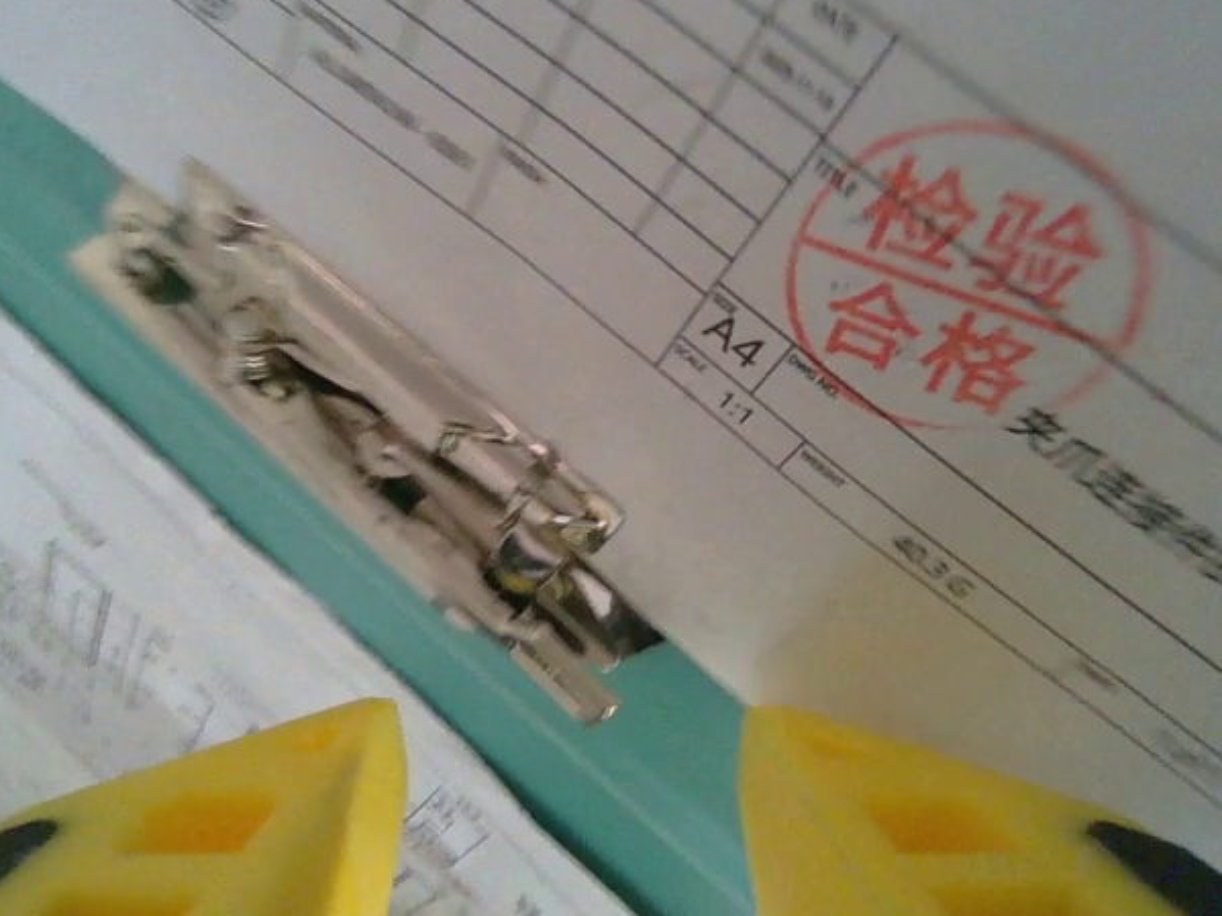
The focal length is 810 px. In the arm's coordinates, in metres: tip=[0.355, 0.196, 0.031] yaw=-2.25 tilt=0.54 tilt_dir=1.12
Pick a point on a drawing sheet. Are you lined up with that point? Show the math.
Drawing sheet: at (717, 200)
Where the gripper would land: (643, 645)
Offset right in the picture: about 0.004 m
Offset up in the picture: about 0.059 m
Picture right, in the arm's axes = (cos(yaw), sin(yaw)) = (cos(-2.25), sin(-2.25)) = (-0.628, -0.778)
Picture up, in the arm's axes = (-sin(yaw), cos(yaw)) = (0.778, -0.628)
Move = offset right * picture right + offset up * picture up = 0.004 * (-0.628, -0.778) + 0.059 * (0.778, -0.628) = (0.043, -0.040) m
Target = tip + move = (0.355, 0.196) + (0.043, -0.040) = (0.398, 0.156) m
Length of the move = sqrt(0.043^2 + (-0.040)^2) = 0.059 m
Lined up (within 0.02 m)? 0.059 >= 0.02, so no
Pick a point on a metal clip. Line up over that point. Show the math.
Metal clip: at (468, 498)
Where the gripper would land: (643, 645)
Offset right in the picture: about -0.025 m
Offset up in the picture: about 0.016 m
Picture right, in the arm's axes = (cos(yaw), sin(yaw)) = (cos(-2.25), sin(-2.25)) = (-0.628, -0.778)
Picture up, in the arm's axes = (-sin(yaw), cos(yaw)) = (0.778, -0.628)
Move = offset right * picture right + offset up * picture up = -0.025 * (-0.628, -0.778) + 0.016 * (0.778, -0.628) = (0.028, 0.009) m
Target = tip + move = (0.355, 0.196) + (0.028, 0.009) = (0.383, 0.205) m
Length of the move = sqrt(0.028^2 + 0.009^2) = 0.029 m
Lined up before the move (within 0.02 m)? 0.029 >= 0.02, so no
